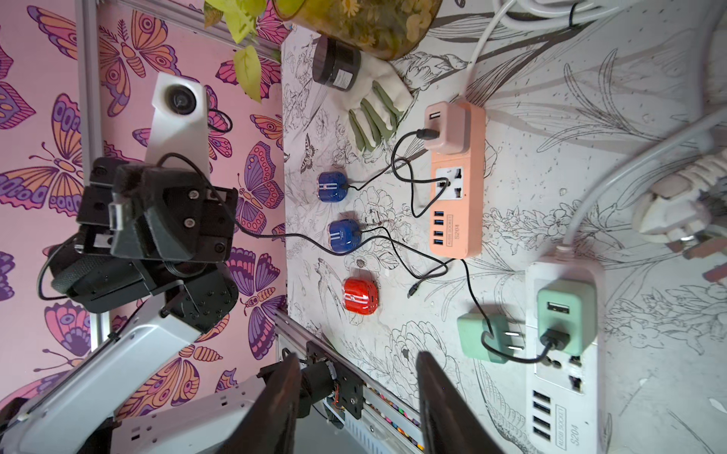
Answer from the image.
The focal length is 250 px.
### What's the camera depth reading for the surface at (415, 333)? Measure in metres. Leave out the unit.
0.370

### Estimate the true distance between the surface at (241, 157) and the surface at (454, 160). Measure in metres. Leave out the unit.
0.634

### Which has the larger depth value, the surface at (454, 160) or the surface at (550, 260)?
surface at (454, 160)

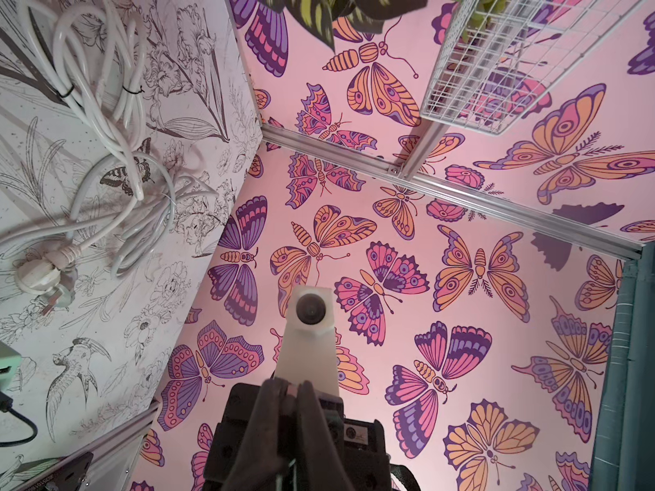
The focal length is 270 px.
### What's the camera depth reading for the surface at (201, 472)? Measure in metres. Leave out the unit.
0.615

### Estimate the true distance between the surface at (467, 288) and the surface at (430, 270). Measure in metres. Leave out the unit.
0.092

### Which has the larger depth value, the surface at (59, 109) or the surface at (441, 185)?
surface at (441, 185)

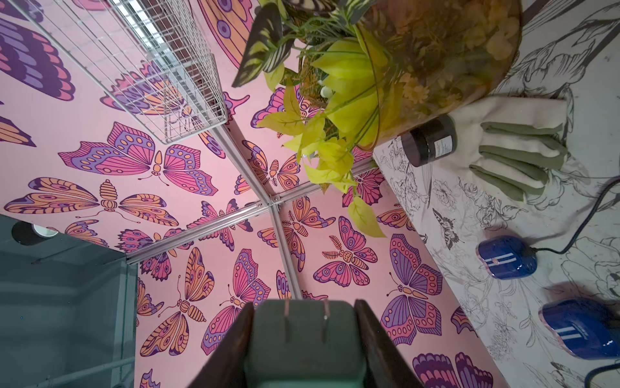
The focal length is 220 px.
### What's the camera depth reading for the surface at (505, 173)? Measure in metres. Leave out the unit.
0.277

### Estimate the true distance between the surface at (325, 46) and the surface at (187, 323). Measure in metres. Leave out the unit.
0.820

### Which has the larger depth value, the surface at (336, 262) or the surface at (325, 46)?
surface at (336, 262)

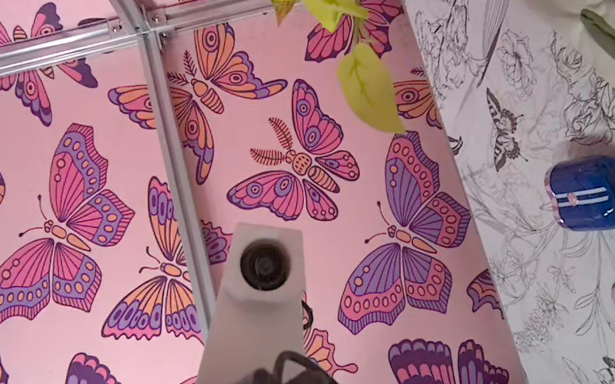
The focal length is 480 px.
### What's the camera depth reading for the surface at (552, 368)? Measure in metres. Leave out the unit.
0.570

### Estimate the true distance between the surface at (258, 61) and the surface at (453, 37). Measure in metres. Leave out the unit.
0.318

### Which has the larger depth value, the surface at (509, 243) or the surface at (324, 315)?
surface at (324, 315)

